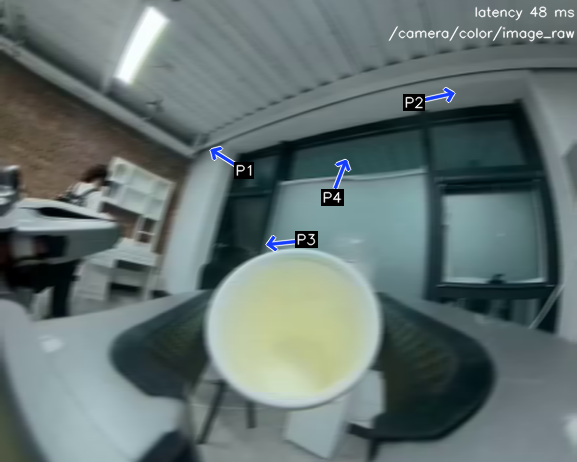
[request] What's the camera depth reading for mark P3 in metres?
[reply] 2.3 metres.
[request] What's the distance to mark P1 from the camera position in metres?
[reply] 3.0 metres.
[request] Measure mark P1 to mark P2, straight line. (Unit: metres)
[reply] 3.3 metres.
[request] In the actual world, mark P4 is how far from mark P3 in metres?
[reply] 1.3 metres.
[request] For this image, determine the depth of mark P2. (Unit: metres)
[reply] 1.1 metres.
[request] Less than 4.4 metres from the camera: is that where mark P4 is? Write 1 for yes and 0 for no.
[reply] 1
